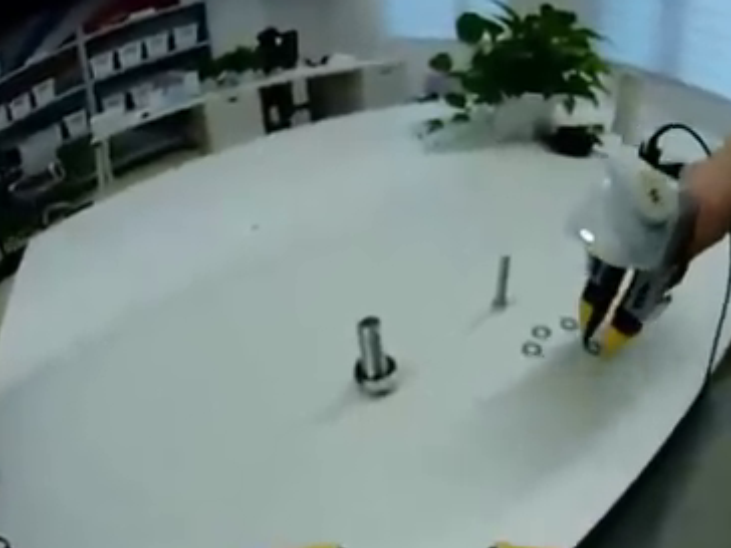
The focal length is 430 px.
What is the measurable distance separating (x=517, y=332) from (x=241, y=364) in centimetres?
27.4

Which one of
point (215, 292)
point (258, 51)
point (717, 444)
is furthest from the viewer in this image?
point (258, 51)

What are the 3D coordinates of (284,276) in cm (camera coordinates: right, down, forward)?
(-10.1, 0.1, 52.6)

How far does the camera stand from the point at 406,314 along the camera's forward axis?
436mm

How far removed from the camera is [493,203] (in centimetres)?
65.3

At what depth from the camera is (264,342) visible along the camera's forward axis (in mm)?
424

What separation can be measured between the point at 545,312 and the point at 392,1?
159.19 inches

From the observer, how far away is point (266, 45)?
10.963ft

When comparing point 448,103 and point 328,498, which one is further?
point 448,103

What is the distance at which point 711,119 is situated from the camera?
1.569 metres

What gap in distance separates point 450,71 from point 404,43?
3087mm

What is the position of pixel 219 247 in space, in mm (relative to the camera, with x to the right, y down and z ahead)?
(-219, -46, 618)

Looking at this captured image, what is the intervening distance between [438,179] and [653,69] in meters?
2.002

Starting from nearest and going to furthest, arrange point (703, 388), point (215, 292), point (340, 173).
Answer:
point (703, 388)
point (215, 292)
point (340, 173)

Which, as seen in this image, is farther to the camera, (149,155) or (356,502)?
(149,155)

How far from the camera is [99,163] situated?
2.669 metres

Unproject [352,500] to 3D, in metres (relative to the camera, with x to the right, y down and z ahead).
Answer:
(-0.012, 0.158, 0.269)

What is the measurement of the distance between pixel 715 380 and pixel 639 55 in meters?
2.319

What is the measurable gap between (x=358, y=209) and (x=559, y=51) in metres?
0.619

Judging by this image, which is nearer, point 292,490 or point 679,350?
point 292,490

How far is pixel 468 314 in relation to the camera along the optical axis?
428mm

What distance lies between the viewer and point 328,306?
0.462 metres

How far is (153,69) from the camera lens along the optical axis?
13.481 feet
